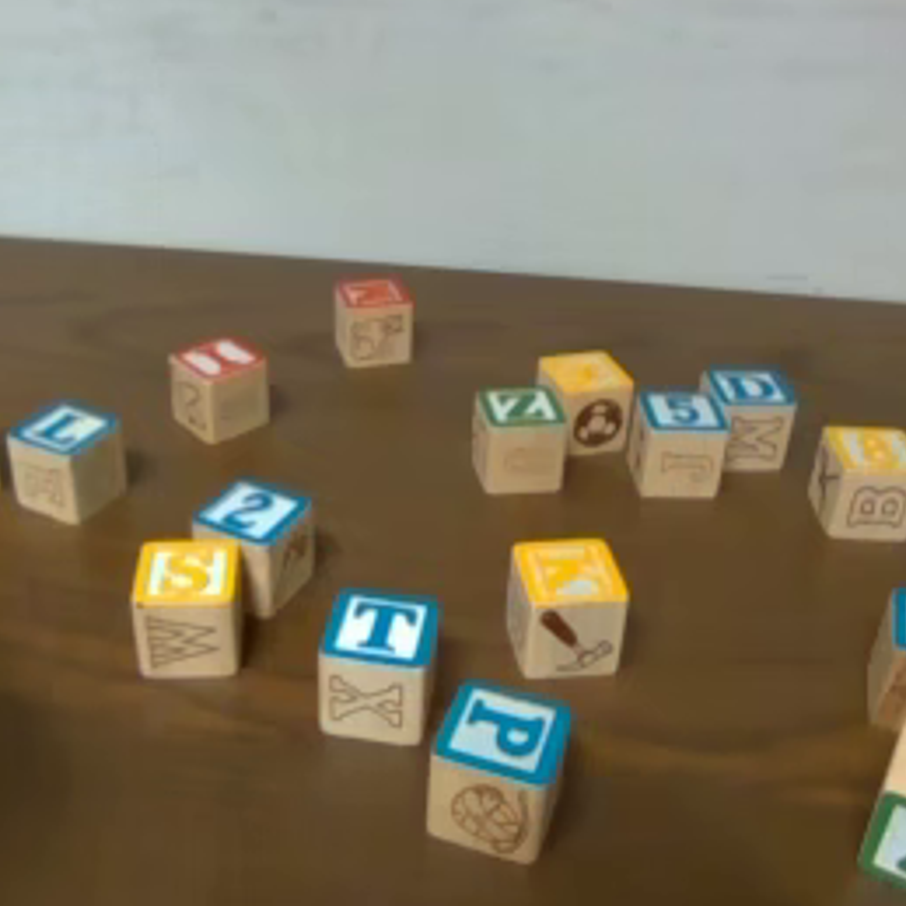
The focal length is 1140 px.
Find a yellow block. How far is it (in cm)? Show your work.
Pixel: (190, 571)
Edge pixels: (138, 571), (239, 571)
Span in the image = 239 − 138 = 101 px
Actual span ≈ 3.1 cm
Depth = focal length × actual span ÷ span in the image = 1140 × 3.1 ÷ 101 = 35.0 cm
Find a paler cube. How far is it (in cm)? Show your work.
Pixel: (571, 592)
Edge pixels: (568, 540), (568, 676)
Span in the image = 676 − 540 = 136 px
Actual span ≈ 4.2 cm
Depth = focal length × actual span ÷ span in the image = 1140 × 4.2 ÷ 136 = 35.2 cm
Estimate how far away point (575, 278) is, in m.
0.62
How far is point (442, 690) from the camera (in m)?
0.35
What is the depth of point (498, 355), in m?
0.54
